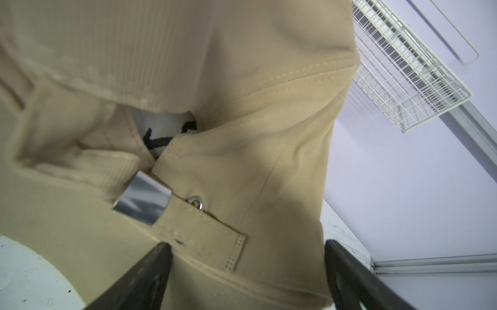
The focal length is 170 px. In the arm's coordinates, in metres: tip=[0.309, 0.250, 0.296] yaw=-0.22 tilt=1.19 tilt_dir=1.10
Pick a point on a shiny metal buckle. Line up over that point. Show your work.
Shiny metal buckle: pixel (142, 200)
Spot straight below the gripper: (244, 250)
Gap right in the picture ≈ -0.057 m
Gap up in the picture ≈ 0.017 m
Picture right, in the arm's axes = (cos(yaw), sin(yaw)) = (cos(-0.22), sin(-0.22)) = (0.976, -0.218)
Picture up, in the arm's axes = (-sin(yaw), cos(yaw)) = (0.218, 0.976)
Move = gap right × picture right + gap up × picture up = -0.057 × (0.976, -0.218) + 0.017 × (0.218, 0.976) = (-0.052, 0.029) m
Target = tip + move = (0.309, 0.250) + (-0.052, 0.029) = (0.257, 0.279) m
Distance to move = √((-0.052)² + 0.029²) = 0.060 m
Lined up already (within 0.02 m)? 0.060 ≥ 0.02, so no
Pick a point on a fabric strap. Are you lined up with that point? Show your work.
Fabric strap: pixel (204, 231)
Spot straight below the gripper: (244, 250)
Gap right in the picture ≈ -0.023 m
Gap up in the picture ≈ 0.008 m
Picture right, in the arm's axes = (cos(yaw), sin(yaw)) = (cos(-0.22), sin(-0.22)) = (0.976, -0.218)
Picture up, in the arm's axes = (-sin(yaw), cos(yaw)) = (0.218, 0.976)
Move = gap right × picture right + gap up × picture up = -0.023 × (0.976, -0.218) + 0.008 × (0.218, 0.976) = (-0.021, 0.013) m
Target = tip + move = (0.309, 0.250) + (-0.021, 0.013) = (0.288, 0.263) m
Distance to move = √((-0.021)² + 0.013²) = 0.025 m
Lined up (within 0.02 m)? 0.025 ≥ 0.02, so no
